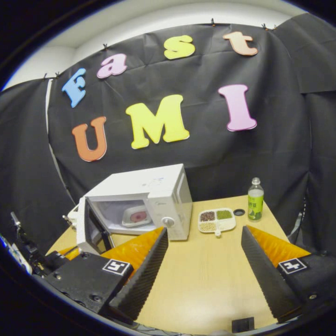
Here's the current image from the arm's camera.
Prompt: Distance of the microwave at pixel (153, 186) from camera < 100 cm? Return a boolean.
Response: True

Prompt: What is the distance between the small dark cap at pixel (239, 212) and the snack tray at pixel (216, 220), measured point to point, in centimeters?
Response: About 12.3 cm.

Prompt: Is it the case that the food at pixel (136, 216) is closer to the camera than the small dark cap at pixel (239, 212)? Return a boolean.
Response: False

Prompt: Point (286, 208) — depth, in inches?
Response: About 28.8 in.

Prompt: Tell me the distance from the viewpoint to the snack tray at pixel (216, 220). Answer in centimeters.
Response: About 58.0 cm.

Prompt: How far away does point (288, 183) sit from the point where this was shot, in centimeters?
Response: About 68.2 cm.

